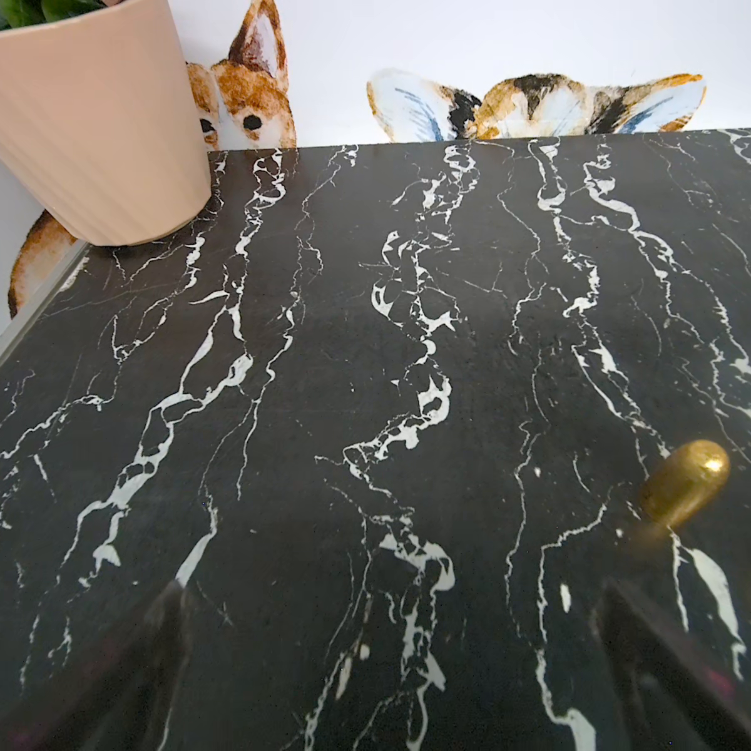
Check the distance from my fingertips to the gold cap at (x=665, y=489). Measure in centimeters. Approximately 11.7 centimeters.
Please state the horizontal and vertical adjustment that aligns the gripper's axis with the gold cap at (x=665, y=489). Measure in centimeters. Right by 9.9 centimeters; down by 2.1 centimeters.
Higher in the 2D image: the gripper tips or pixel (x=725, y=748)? The gripper tips.
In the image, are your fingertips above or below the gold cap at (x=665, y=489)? Below.
